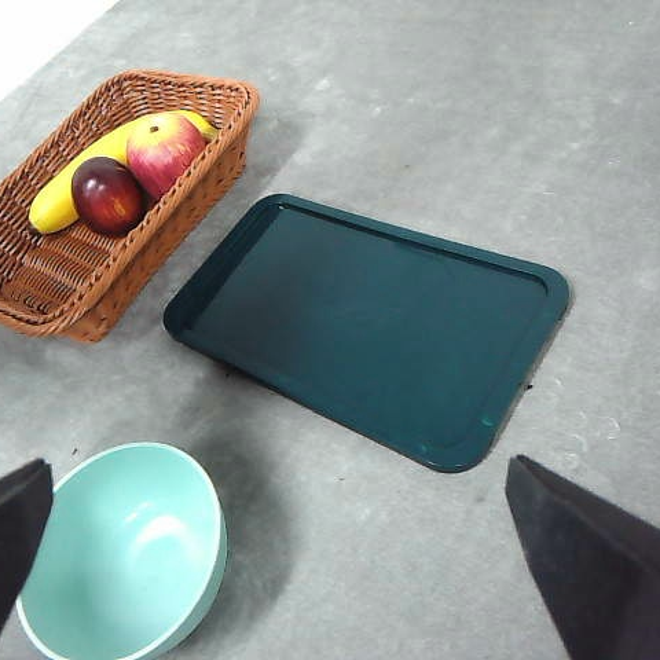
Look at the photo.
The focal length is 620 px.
the bowl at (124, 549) from gripper fingertips: 30 centimetres
gap fingertips the dark green tray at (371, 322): 32 centimetres
finger-to-red-orange fruit at (164, 150) gap: 44 centimetres
distance from camera to the dark maroon fruit at (107, 195): 52 centimetres
L/R offset from the fingertips to the dark maroon fruit at (107, 195): 14 centimetres left
